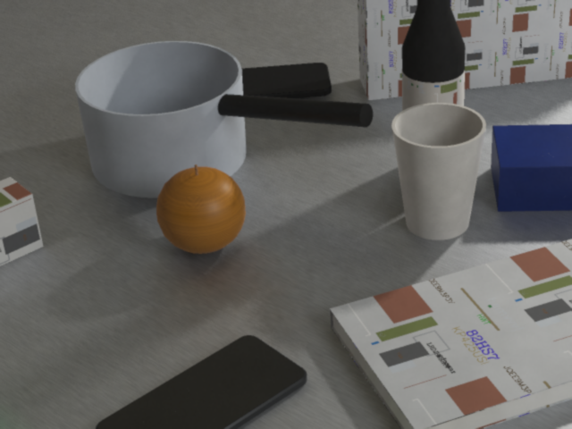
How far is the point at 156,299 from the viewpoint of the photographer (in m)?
1.04

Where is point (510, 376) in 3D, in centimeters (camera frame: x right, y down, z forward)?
(17.2, 12.4, 90.3)

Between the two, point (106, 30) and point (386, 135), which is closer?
point (386, 135)

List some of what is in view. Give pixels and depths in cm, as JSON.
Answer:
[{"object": "cup", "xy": [438, 169], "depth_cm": 104.3}]

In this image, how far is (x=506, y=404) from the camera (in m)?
0.88

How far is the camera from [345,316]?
97.7cm

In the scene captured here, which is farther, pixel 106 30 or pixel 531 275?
pixel 106 30

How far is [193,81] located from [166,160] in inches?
6.30

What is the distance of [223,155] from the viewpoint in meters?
1.20

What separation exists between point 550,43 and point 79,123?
1.764 ft

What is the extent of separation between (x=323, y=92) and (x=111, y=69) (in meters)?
0.25

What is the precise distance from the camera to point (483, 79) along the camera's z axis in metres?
1.34

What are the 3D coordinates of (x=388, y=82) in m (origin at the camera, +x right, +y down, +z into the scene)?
(0.115, -0.148, 1.327)

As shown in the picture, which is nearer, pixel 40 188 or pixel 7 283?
pixel 7 283

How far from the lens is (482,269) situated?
40.18 inches

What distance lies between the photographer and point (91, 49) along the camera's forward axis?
149.8 cm

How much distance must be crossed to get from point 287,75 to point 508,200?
36.8 cm

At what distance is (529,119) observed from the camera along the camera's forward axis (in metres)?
1.28
